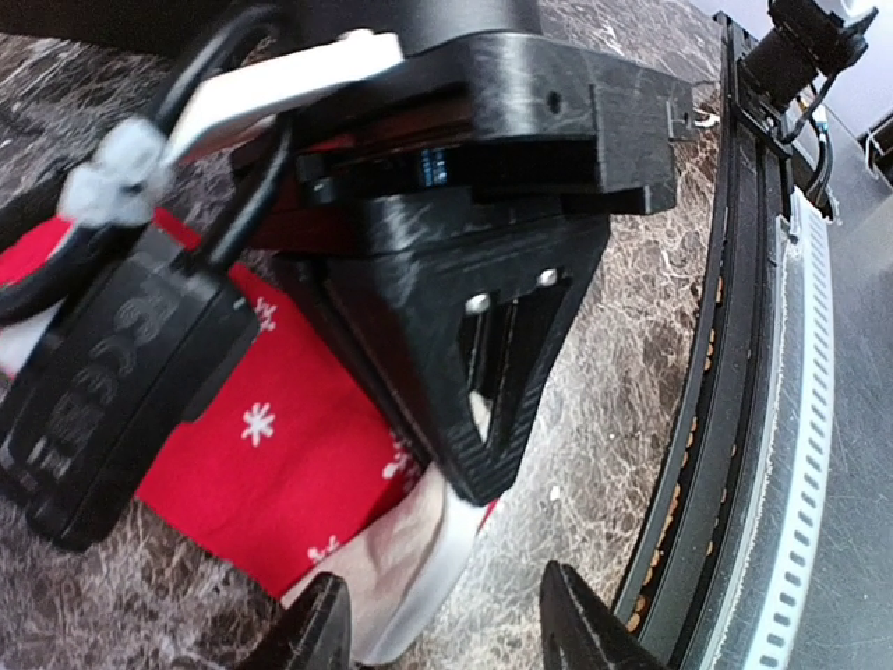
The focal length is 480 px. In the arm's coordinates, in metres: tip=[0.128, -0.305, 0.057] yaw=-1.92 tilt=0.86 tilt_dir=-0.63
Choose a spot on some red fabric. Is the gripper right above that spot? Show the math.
Red fabric: at (293, 464)
Going straight down, the gripper lands at: (415, 576)
Error right in the image ~ -0.032 m
Error up in the image ~ 0.030 m
Image right, in the arm's axes = (cos(yaw), sin(yaw)) = (cos(-1.92), sin(-1.92)) = (-0.342, -0.940)
Image up, in the arm's axes = (-sin(yaw), cos(yaw)) = (0.940, -0.342)
Move = error right * image right + error up * image up = -0.032 * (-0.342, -0.940) + 0.030 * (0.940, -0.342) = (0.039, 0.020) m
Goal = tip + move = (0.128, -0.305) + (0.039, 0.020) = (0.167, -0.285) m
Distance to move = sqrt(0.039**2 + 0.020**2) = 0.044 m
Lined up (within 0.02 m)? 0.044 >= 0.02, so no
